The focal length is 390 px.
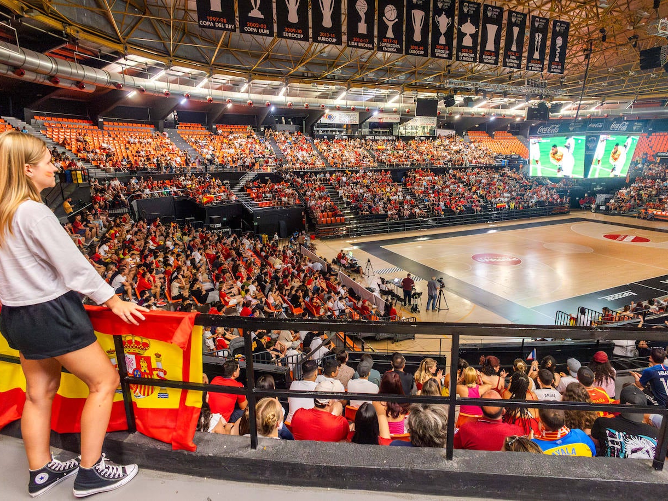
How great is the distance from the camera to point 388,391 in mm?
2765

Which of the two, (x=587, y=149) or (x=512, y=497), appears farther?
(x=587, y=149)

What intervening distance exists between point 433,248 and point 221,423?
17.6 meters

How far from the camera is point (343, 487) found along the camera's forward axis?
200 centimetres

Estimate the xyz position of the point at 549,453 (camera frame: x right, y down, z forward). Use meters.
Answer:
(1.27, 1.19, 2.27)

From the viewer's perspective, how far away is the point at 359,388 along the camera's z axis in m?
3.26

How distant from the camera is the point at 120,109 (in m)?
26.2

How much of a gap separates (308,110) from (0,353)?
32770 mm

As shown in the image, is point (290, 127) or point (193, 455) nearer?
point (193, 455)

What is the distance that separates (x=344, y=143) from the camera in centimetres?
3447

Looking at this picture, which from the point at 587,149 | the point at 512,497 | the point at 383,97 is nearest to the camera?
the point at 512,497

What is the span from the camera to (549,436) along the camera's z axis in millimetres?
2460

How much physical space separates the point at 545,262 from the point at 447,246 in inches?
182

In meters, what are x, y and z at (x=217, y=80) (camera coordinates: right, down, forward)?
(-7.15, -10.47, 23.76)

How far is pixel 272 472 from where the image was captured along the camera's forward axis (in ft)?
6.63

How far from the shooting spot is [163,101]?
25868 millimetres

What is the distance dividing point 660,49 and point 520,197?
16.6 meters

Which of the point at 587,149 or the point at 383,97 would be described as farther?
the point at 383,97

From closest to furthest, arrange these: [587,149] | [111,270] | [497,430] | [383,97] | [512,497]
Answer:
[512,497], [497,430], [111,270], [587,149], [383,97]

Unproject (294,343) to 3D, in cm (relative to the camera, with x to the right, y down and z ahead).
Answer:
(-69, 164, 680)

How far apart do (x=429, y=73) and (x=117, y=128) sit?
20.3 meters

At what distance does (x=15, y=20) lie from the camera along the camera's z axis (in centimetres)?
1167

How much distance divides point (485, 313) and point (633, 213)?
24746mm
